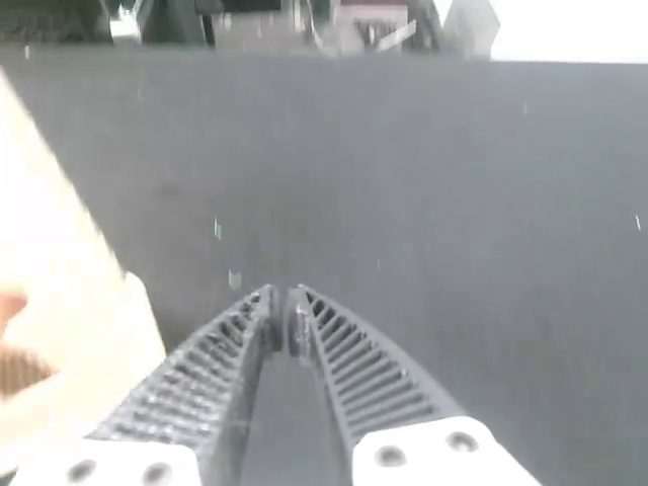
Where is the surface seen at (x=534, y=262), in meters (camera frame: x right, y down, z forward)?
(0.126, 0.016, 0.270)

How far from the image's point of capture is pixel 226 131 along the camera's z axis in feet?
1.028

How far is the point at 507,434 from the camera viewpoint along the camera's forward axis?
0.717 feet

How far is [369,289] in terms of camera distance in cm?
25.6

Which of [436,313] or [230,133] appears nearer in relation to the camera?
[436,313]

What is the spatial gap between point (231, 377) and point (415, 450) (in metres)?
0.039

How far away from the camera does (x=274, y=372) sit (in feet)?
0.749

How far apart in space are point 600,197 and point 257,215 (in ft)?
0.723

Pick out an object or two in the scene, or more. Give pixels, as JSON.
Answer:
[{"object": "basket", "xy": [61, 305]}]

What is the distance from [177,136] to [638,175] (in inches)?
12.21

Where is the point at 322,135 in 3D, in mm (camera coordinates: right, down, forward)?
(3, -69, 315)

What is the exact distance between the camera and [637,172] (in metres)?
0.310

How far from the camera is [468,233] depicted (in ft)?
0.917

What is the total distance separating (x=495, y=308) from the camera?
0.253 m

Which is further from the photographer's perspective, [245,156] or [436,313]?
[245,156]

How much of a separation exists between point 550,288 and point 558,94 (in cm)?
16.9

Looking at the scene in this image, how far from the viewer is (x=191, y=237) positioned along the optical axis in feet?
0.878
